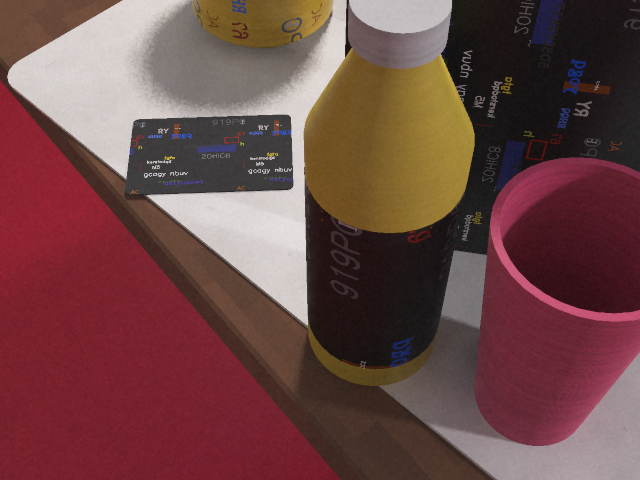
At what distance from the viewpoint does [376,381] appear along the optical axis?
37.8cm

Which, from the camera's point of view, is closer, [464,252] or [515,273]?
[515,273]

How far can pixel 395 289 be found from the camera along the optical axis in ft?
1.057

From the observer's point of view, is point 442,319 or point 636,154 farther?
point 442,319

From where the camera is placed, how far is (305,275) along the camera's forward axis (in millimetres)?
417

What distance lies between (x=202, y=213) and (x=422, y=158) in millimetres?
188

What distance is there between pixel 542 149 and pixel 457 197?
8.0 cm

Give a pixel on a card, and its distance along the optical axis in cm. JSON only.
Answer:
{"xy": [210, 155], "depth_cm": 46.3}

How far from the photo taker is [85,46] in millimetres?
517

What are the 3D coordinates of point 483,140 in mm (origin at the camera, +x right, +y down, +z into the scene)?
(68, -41, 364)

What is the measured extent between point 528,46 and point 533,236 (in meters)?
0.071

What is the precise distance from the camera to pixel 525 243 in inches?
13.14

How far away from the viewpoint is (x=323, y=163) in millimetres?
286

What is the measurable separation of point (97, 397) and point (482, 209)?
1.056 metres

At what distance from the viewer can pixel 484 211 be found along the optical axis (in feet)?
1.307

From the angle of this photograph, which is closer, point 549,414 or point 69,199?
point 549,414

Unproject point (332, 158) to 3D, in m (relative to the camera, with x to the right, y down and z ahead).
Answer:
(0.004, -0.026, 0.283)

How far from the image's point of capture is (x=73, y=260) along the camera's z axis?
1.493m
